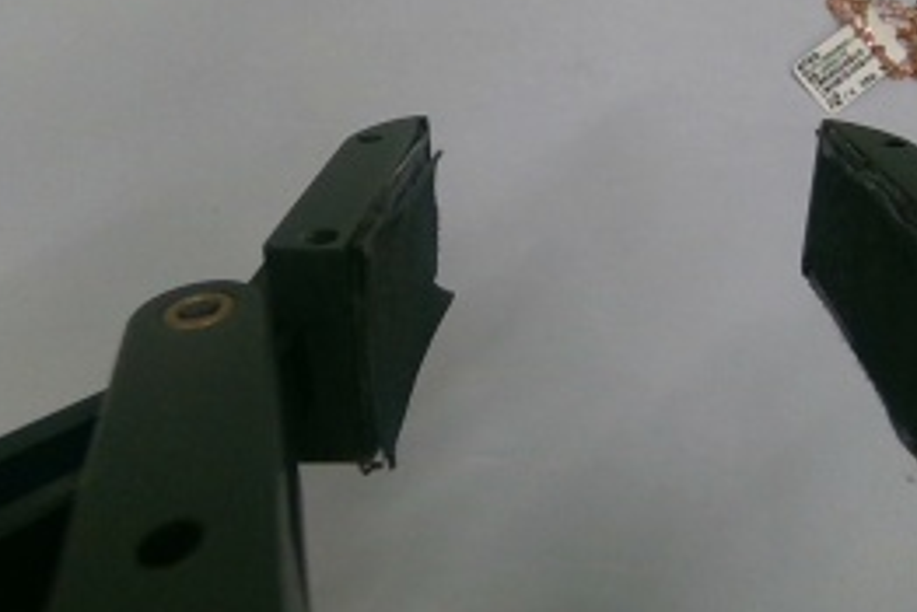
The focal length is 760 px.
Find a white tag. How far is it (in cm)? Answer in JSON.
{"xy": [838, 68], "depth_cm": 18.4}
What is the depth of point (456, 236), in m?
0.148
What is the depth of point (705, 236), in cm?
15.9
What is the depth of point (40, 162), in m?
0.136
